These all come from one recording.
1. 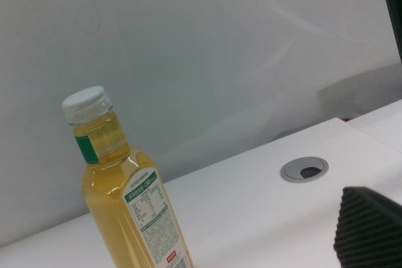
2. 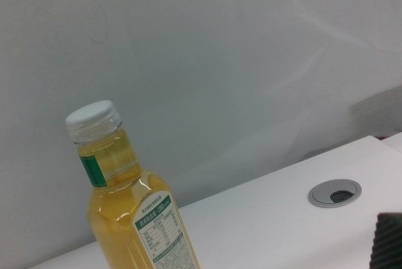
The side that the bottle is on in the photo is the left.
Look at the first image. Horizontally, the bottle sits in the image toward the left.
